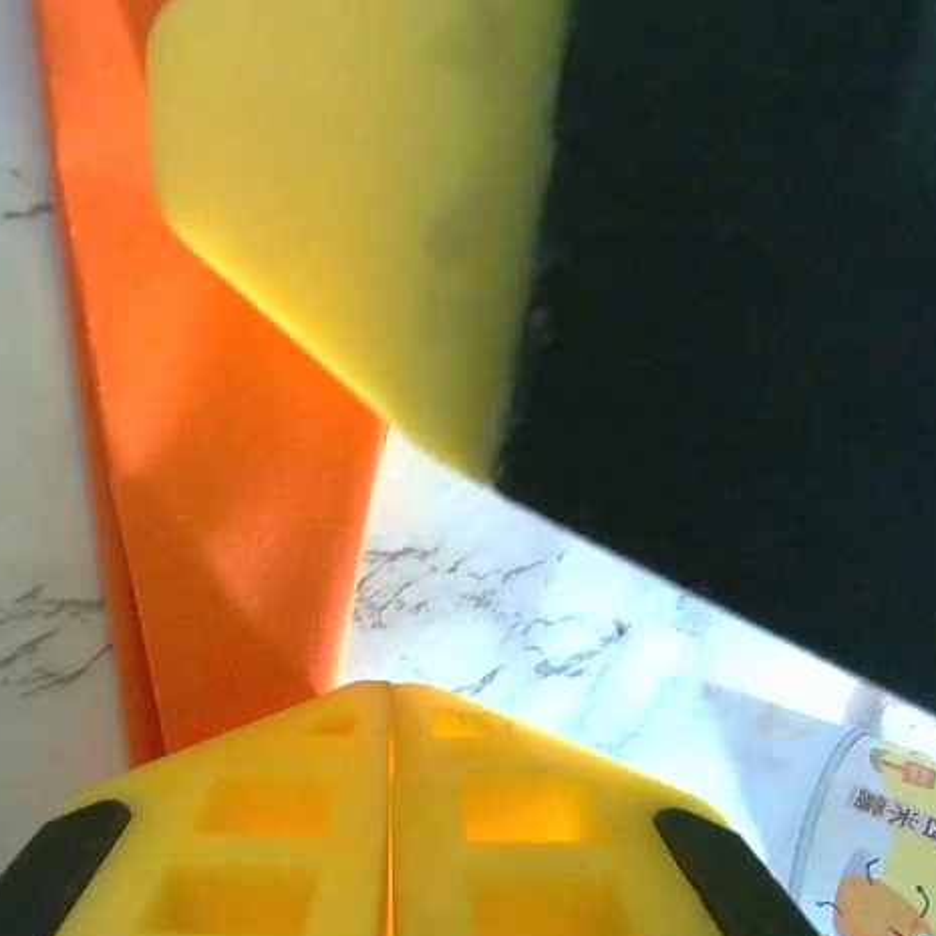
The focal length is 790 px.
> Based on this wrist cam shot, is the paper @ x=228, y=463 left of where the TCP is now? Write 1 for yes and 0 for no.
1
